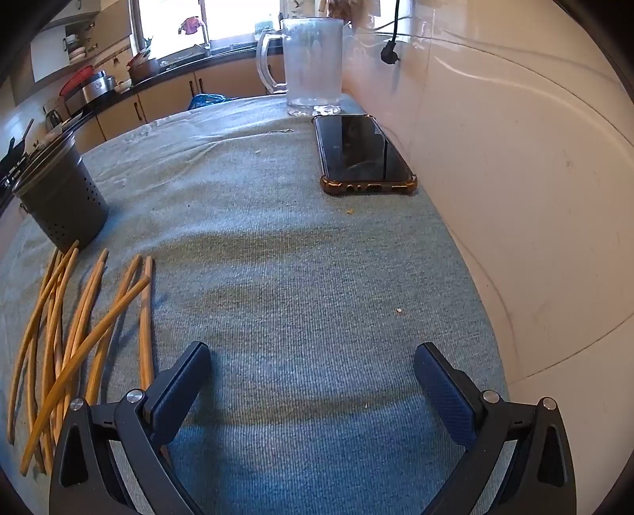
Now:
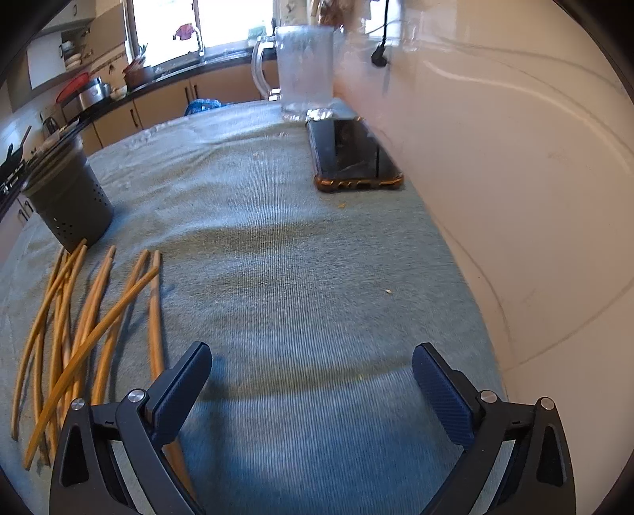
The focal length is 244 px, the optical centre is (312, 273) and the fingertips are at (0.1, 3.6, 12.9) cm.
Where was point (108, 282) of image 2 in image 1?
[99, 289]
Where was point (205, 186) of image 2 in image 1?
[203, 186]
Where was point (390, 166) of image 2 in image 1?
[399, 167]
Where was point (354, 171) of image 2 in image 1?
[360, 170]
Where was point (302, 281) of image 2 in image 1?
[305, 297]
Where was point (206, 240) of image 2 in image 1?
[202, 246]
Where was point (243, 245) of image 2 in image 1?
[241, 253]
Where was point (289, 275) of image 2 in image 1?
[290, 290]
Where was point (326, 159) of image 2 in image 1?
[333, 158]
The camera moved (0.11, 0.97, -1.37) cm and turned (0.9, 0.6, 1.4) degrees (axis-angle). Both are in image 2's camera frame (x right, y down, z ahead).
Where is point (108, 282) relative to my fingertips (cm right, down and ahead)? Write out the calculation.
Match in image 1: (99, 289)
Lens distortion: too large to triangulate
Estimated depth ≈ 13.7 cm
Right of the camera ≈ -15.6 cm
Down from the camera ≈ 0.7 cm
Offset = (right, down, depth) - fingertips = (-15.6, 0.7, 13.7) - (0.1, 3.6, 12.9) = (-15.7, -2.9, 0.8) cm
Between the fingers? no
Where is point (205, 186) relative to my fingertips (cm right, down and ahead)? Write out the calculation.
Match in image 1: (203, 186)
Lens distortion: too large to triangulate
Estimated depth ≈ 19.8 cm
Right of the camera ≈ -9.8 cm
Down from the camera ≈ -8.0 cm
Offset = (right, down, depth) - fingertips = (-9.8, -8.0, 19.8) - (0.1, 3.6, 12.9) = (-9.9, -11.6, 6.9) cm
Between the fingers? no
